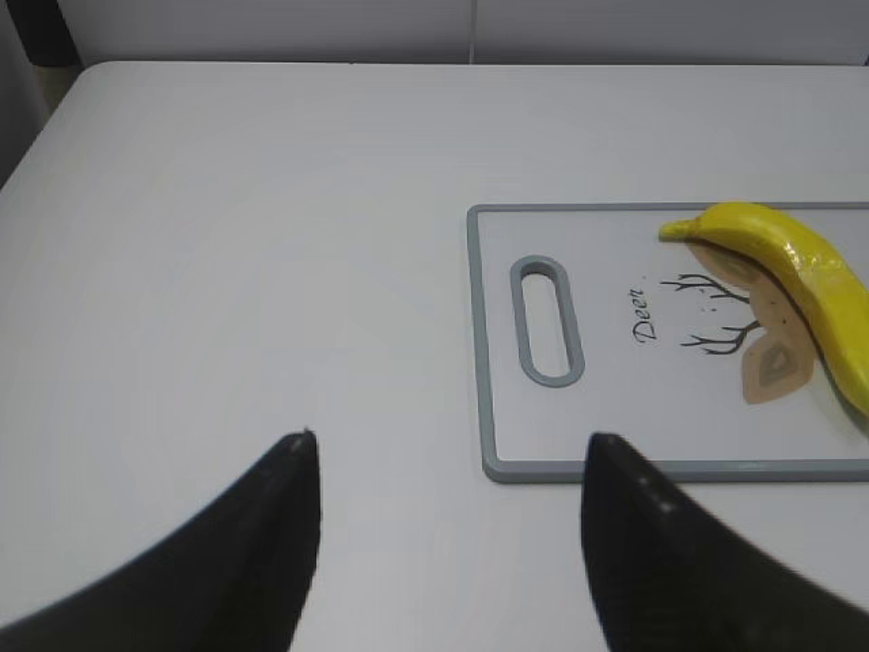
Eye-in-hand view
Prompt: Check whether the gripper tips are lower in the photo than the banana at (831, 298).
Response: yes

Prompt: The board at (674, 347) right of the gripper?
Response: yes

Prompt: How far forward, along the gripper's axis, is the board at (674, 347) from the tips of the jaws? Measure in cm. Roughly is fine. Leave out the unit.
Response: 29

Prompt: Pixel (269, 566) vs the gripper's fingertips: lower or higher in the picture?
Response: lower

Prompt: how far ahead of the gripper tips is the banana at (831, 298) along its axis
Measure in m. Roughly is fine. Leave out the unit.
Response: 0.29

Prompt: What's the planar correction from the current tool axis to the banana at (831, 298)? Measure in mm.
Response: 240 to the right, then 69 down

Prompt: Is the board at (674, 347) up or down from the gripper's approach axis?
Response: down

